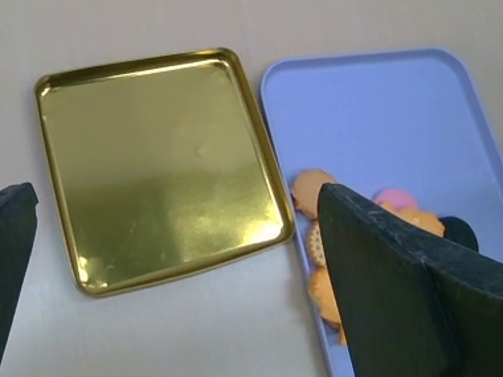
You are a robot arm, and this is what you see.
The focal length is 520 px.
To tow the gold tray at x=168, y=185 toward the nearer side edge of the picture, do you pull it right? No.
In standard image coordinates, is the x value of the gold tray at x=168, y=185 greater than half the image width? No.
